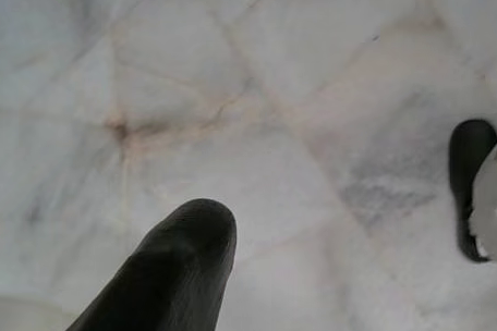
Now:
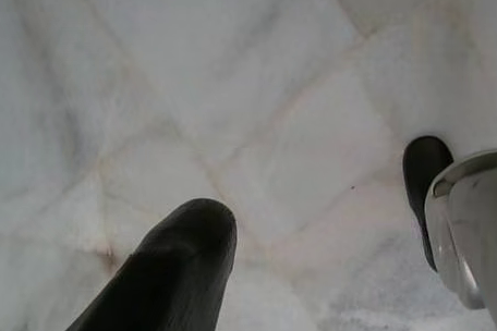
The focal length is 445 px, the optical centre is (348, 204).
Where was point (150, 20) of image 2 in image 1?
out of view
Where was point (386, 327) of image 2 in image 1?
[411, 193]
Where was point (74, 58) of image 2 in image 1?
out of view
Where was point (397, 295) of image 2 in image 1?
[422, 157]
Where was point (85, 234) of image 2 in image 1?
[96, 105]
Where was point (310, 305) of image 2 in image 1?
[330, 172]
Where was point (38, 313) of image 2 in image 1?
[50, 193]
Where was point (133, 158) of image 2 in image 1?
[145, 18]
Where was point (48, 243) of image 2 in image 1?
[59, 117]
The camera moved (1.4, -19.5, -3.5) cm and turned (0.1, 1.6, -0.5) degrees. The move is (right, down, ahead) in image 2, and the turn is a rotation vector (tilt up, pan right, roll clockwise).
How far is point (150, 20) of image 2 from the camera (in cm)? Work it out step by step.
In image 1: out of view, so can't triangulate
Estimated depth ~ 60.0 cm
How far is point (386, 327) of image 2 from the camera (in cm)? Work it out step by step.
In image 1: (411, 193)
Lens distortion: small
With the camera's turn undone = (411, 193) rotated by (-0.1, -1.6, 0.5) degrees = (398, 194)
Disparity in y = 194 - 327 = -133 px
Pixels from centre = 194 - 204 = -10 px
Depth = (focal length * move down - pixels from centre * move ahead) / disparity = (445 * (-19.5) - (-10) * (-3.5)) / (-133) = (-8677.5 - 35) / (-133) = -8712.5 / (-133) = 65.5 cm
